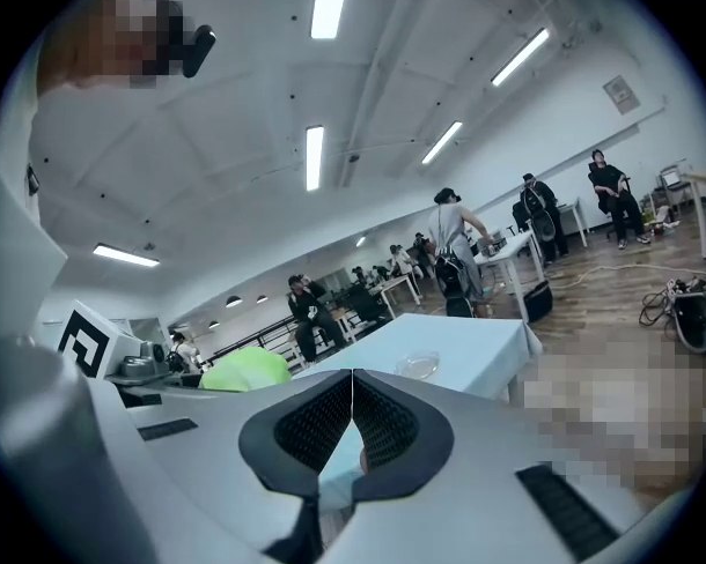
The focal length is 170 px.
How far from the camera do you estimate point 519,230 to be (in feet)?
9.87

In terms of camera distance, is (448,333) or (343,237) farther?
(343,237)

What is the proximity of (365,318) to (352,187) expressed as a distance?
299.0 cm

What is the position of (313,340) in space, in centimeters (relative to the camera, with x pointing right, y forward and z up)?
(-57.9, 242.7, -84.3)

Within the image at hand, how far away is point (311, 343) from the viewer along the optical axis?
7.903ft

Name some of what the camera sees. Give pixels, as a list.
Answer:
- clear glass dish (417, 364)
- cabbage (245, 369)

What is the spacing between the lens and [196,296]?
9.115ft

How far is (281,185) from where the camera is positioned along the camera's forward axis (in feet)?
9.99

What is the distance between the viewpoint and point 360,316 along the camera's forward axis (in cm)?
306.4

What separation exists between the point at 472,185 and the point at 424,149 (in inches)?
61.63

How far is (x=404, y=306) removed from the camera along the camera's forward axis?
396.4cm

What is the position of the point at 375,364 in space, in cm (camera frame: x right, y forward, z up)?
(9.4, 69.6, -35.1)

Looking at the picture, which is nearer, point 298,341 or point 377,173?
point 298,341

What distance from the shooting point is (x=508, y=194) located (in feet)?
9.73

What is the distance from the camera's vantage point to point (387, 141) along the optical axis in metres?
2.93

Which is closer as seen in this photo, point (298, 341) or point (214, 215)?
point (298, 341)

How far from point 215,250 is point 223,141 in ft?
6.58

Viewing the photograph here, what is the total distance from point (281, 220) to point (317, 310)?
2085 millimetres
